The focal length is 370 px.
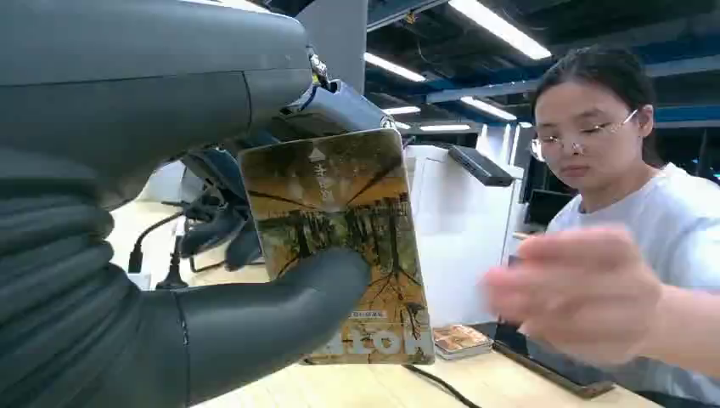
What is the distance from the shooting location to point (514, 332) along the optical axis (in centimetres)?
50.9

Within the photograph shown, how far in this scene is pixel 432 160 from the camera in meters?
0.444

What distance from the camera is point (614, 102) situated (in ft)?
1.572

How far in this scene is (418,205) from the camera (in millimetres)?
442

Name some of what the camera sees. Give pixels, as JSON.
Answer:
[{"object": "card", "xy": [340, 229]}]

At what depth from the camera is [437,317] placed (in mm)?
487
